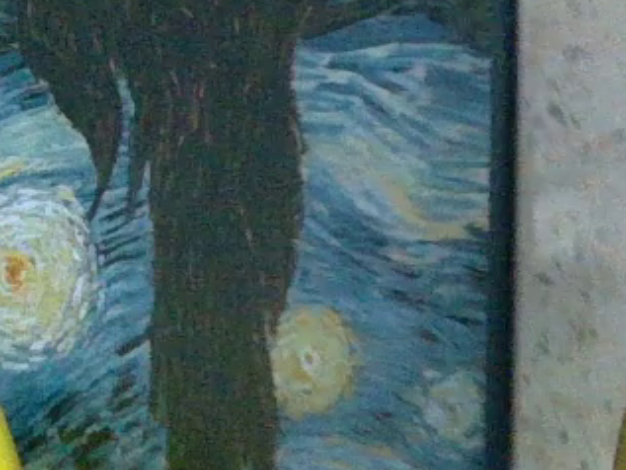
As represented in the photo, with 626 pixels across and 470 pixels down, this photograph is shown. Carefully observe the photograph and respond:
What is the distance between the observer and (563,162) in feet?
0.49

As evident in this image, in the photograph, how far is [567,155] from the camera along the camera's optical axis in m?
0.15

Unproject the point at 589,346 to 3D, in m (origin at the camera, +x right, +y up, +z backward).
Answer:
(0.051, -0.020, -0.147)

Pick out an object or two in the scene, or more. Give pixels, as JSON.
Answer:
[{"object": "dark blue painting-print box", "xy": [160, 166]}]

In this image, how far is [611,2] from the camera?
151mm

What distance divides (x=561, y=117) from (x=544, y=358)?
47 mm

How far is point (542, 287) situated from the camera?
150 mm

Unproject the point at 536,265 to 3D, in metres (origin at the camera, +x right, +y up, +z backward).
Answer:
(0.043, -0.006, -0.151)

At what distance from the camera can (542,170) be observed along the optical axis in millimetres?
152

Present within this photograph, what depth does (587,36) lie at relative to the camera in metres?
0.15

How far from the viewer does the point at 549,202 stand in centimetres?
15.1

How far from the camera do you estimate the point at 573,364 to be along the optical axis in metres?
0.15
